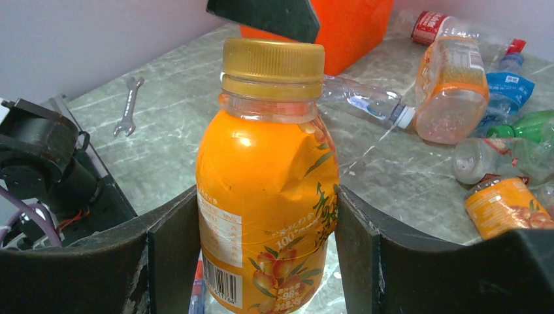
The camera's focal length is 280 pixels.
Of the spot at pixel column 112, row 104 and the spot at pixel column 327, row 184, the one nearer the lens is the spot at pixel column 327, row 184.
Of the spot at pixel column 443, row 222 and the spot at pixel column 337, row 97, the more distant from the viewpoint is the spot at pixel column 337, row 97.
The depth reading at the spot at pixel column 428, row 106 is 37.5 cm.
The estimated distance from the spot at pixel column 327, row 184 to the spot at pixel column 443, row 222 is 29.8 cm.
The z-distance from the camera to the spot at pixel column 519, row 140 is 34.8 cm.
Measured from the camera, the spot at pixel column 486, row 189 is 30.8 cm away.
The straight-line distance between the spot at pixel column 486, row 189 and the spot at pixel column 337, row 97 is 23.9 cm.
